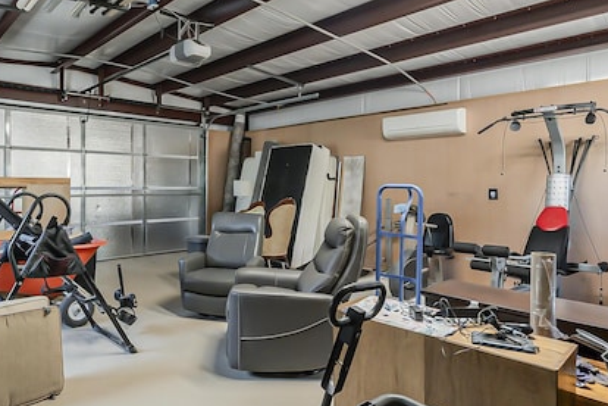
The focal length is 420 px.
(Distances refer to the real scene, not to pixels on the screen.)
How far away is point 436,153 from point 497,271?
2.25 metres

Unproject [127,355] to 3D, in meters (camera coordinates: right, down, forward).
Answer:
(-1.38, 1.18, 3.11)

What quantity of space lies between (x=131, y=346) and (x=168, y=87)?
5269 mm

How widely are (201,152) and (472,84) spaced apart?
4.81 m

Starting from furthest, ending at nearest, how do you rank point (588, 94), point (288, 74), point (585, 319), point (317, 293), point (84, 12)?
point (288, 74), point (588, 94), point (84, 12), point (317, 293), point (585, 319)

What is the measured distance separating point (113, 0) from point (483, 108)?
4667mm

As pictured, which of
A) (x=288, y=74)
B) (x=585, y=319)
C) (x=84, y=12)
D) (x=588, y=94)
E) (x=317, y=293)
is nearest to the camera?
(x=585, y=319)

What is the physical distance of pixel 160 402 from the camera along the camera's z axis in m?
2.49

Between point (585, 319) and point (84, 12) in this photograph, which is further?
point (84, 12)

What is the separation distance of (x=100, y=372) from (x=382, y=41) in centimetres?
453

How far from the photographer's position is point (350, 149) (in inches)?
279

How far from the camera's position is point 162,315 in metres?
4.07

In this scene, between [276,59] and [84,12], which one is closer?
[84,12]

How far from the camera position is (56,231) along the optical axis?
2706 mm

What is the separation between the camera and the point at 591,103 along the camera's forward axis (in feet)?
14.6

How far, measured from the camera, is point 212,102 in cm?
804

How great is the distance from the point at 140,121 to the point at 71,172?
1.53m

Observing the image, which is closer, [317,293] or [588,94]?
[317,293]

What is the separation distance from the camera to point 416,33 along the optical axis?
4.87 metres

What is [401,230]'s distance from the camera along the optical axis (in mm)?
3496

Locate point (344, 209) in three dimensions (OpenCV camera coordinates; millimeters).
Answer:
(607, 91, 7052)

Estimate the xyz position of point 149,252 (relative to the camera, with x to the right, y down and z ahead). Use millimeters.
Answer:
(-2860, 896, 7300)

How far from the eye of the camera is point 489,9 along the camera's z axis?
4310mm
